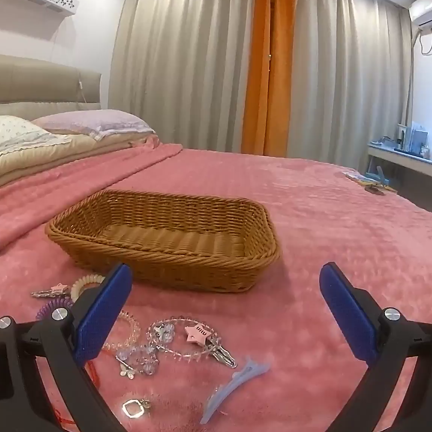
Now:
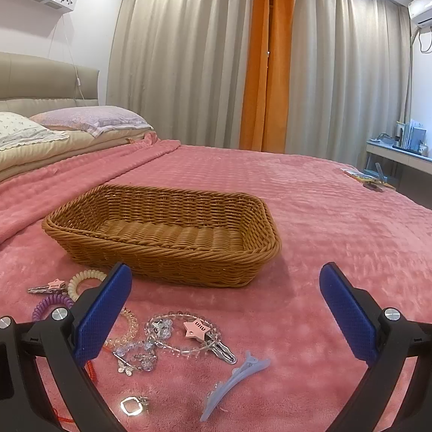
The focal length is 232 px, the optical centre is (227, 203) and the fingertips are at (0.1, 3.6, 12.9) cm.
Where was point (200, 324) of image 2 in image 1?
[201, 329]
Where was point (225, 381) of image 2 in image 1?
[225, 385]
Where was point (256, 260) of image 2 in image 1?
[257, 266]
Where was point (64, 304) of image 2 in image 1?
[65, 307]
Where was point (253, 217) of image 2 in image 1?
[254, 223]
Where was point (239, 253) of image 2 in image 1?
[240, 259]
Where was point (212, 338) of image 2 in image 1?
[212, 343]
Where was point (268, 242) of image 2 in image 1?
[269, 248]
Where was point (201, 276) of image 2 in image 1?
[203, 281]
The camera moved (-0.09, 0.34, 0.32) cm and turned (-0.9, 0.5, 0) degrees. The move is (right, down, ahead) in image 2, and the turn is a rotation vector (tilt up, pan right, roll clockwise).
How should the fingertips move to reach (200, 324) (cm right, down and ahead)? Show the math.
Same point in image 1: (201, 329)
Lens distortion: too large to triangulate
Depth by eye ≈ 18.3 cm
Right of the camera ≈ -2.4 cm
Down from the camera ≈ 10.7 cm
Offset = (right, down, depth) − fingertips = (-2.4, 10.7, 18.3) − (0.1, 3.6, 12.9) = (-2.5, 7.1, 5.4) cm
Would the fingertips close on that exact spot? no
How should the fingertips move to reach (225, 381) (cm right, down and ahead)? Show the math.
Same point in image 1: (225, 385)
Lens distortion: too large to triangulate
Depth by eye ≈ 13.7 cm
Right of the camera ≈ -0.2 cm
Down from the camera ≈ 13.5 cm
Offset = (right, down, depth) − fingertips = (-0.2, 13.5, 13.7) − (0.1, 3.6, 12.9) = (-0.3, 9.9, 0.8) cm
Would the fingertips close on that exact spot? no
